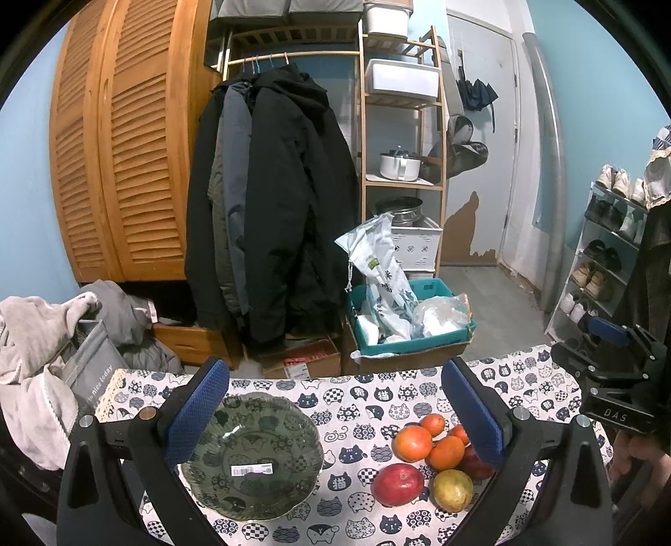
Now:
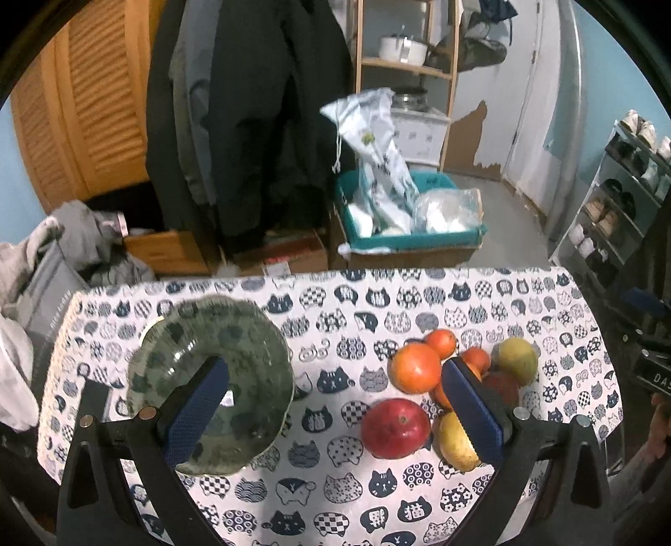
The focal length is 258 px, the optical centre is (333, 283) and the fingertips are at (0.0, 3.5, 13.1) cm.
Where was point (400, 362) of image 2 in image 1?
[401, 439]
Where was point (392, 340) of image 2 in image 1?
[395, 425]
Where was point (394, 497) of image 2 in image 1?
[400, 534]
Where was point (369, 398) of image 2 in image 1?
[378, 466]
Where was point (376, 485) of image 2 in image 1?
[386, 525]
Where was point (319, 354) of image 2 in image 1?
[340, 436]
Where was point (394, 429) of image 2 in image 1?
[396, 483]
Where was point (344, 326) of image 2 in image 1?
[358, 416]
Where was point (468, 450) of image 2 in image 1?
[454, 494]
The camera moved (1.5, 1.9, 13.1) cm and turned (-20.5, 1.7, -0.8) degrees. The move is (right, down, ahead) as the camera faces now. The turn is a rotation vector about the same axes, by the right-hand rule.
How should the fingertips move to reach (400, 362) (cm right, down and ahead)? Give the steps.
In image 1: (401, 439)
Lens distortion: too large to triangulate
Depth by eye ≈ 28.9 cm
Right of the camera ≈ 8.0 cm
Down from the camera ≈ 9.4 cm
From the fingertips = (right, down, depth) − fingertips = (8.0, 9.4, 28.9) − (0.0, 3.5, 13.1) = (8.0, 5.9, 15.8) cm
Between the fingers? no
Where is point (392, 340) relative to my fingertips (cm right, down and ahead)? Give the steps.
In image 1: (395, 425)
Lens distortion: too large to triangulate
Depth by eye ≈ 35.5 cm
Right of the camera ≈ 8.4 cm
Down from the camera ≈ 8.2 cm
From the fingertips = (right, down, depth) − fingertips = (8.4, 8.2, 35.5) − (0.0, 3.5, 13.1) = (8.4, 4.7, 22.4) cm
Between the fingers? no
